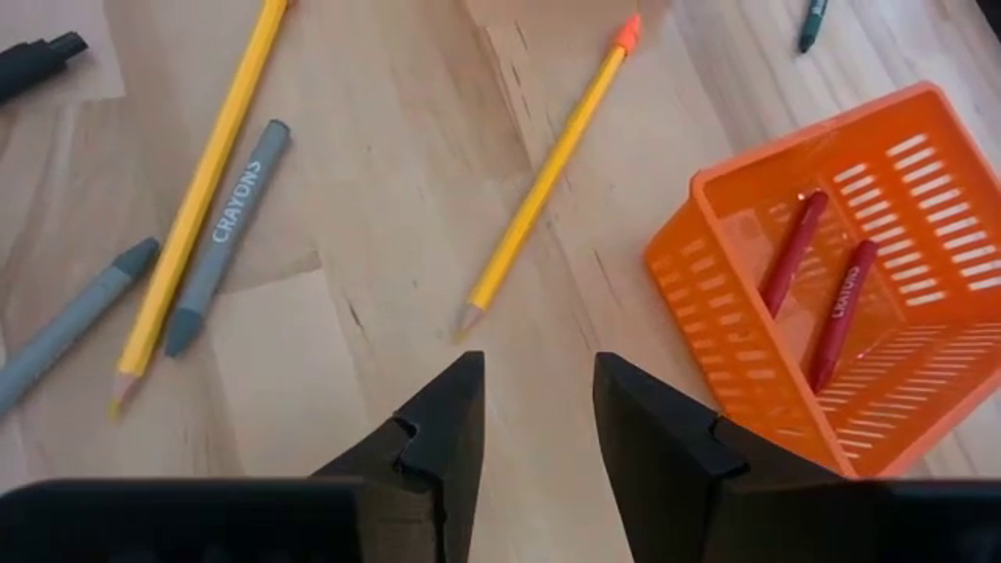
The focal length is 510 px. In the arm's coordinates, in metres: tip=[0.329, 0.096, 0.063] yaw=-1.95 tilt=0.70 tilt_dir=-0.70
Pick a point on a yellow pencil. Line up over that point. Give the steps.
Yellow pencil: pixel (627, 38)
Spot straight below the gripper: (472, 399)
Offset right in the image: about 0.072 m
Offset up in the image: about 0.169 m
Image right, in the arm's axes = (cos(yaw), sin(yaw)) = (cos(-1.95), sin(-1.95)) = (-0.370, -0.929)
Image up, in the arm's axes = (-sin(yaw), cos(yaw)) = (0.929, -0.370)
Move = offset right * image right + offset up * image up = 0.072 * (-0.370, -0.929) + 0.169 * (0.929, -0.370) = (0.130, -0.129) m
New position = tip + move = (0.329, 0.096) + (0.130, -0.129) = (0.459, -0.033) m
Length of the move = sqrt(0.130^2 + (-0.129)^2) = 0.183 m
Lined up before the move (within 0.02 m)? 0.183 >= 0.02, so no
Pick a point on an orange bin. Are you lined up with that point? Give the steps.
Orange bin: pixel (892, 157)
Spot straight below the gripper: (472, 399)
Offset right in the image: about 0.193 m
Offset up in the image: about 0.112 m
Image right, in the arm's axes = (cos(yaw), sin(yaw)) = (cos(-1.95), sin(-1.95)) = (-0.370, -0.929)
Image up, in the arm's axes = (-sin(yaw), cos(yaw)) = (0.929, -0.370)
Move = offset right * image right + offset up * image up = 0.193 * (-0.370, -0.929) + 0.112 * (0.929, -0.370) = (0.033, -0.221) m
New position = tip + move = (0.329, 0.096) + (0.033, -0.221) = (0.362, -0.125) m
Length of the move = sqrt(0.033^2 + (-0.221)^2) = 0.223 m
Lined up (within 0.02 m)? 0.223 >= 0.02, so no
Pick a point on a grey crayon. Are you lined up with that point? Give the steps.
Grey crayon: pixel (227, 229)
Spot straight below the gripper: (472, 399)
Offset right in the image: about -0.086 m
Offset up in the image: about 0.053 m
Image right, in the arm's axes = (cos(yaw), sin(yaw)) = (cos(-1.95), sin(-1.95)) = (-0.370, -0.929)
Image up, in the arm's axes = (-sin(yaw), cos(yaw)) = (0.929, -0.370)
Move = offset right * image right + offset up * image up = -0.086 * (-0.370, -0.929) + 0.053 * (0.929, -0.370) = (0.081, 0.060) m
New position = tip + move = (0.329, 0.096) + (0.081, 0.060) = (0.410, 0.156) m
Length of the move = sqrt(0.081^2 + 0.060^2) = 0.101 m
Lined up (within 0.02 m)? 0.101 >= 0.02, so no
